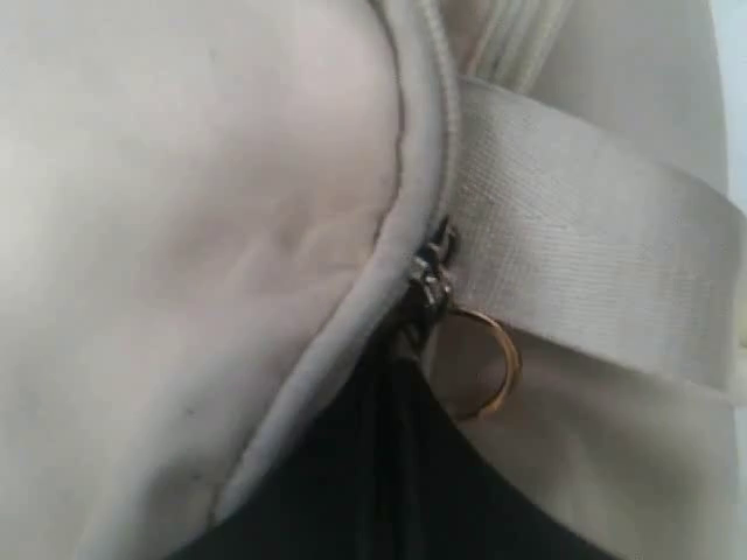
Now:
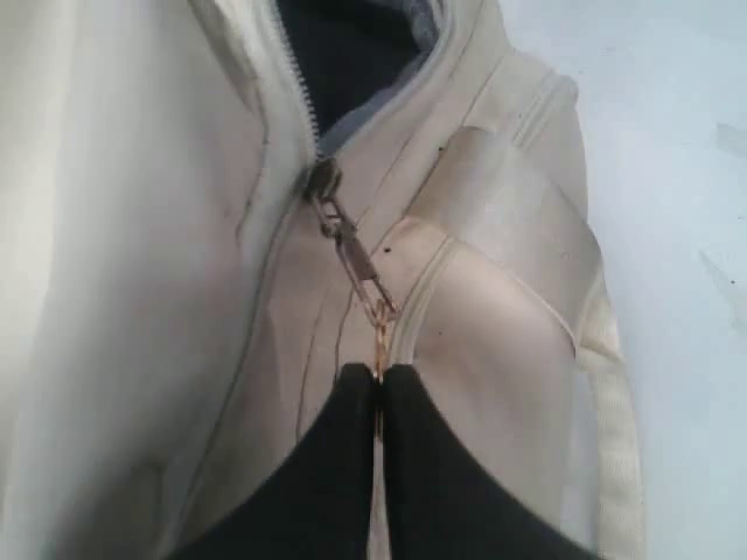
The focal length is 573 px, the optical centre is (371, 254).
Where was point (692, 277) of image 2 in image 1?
out of view
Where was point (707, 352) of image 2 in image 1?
out of view
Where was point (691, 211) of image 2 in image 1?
out of view
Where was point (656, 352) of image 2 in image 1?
out of view
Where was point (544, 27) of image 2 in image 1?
out of view
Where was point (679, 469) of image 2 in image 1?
out of view
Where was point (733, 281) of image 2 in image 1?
out of view
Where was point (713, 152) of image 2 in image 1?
out of view
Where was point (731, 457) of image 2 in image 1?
out of view
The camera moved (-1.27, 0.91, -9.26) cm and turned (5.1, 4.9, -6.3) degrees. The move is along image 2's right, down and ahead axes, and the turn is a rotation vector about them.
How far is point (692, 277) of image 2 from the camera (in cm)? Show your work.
Same point in image 1: out of view, so can't triangulate
Depth: about 31.5 cm
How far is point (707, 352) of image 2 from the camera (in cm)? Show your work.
Same point in image 1: out of view, so can't triangulate
Depth: about 29.6 cm
